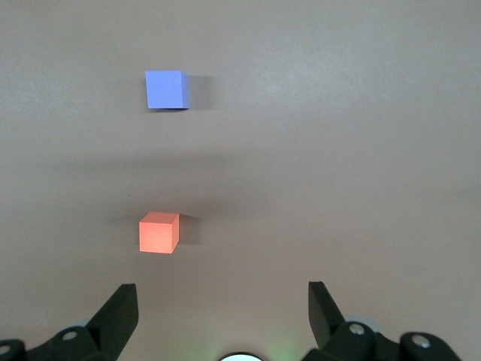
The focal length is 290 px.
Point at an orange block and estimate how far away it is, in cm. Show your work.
Pixel: (158, 227)
Opposite edges: (158, 252), (159, 213)
Apparent size = √((159 − 158)² + (252 − 213)²) = 39 px
Actual size ≈ 7.7 cm
Distance from the camera = focal length × actual size ÷ apparent size = 290 × 7.7 ÷ 39 = 57.3 cm
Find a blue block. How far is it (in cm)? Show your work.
Pixel: (167, 86)
Opposite edges: (167, 71), (167, 108)
Apparent size = 108 − 71 = 37 px
Actual size ≈ 6.0 cm
Distance from the camera = focal length × actual size ÷ apparent size = 290 × 6.0 ÷ 37 = 47.0 cm
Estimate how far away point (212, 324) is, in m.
0.667
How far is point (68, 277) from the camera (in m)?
0.645
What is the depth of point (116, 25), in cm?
51.4
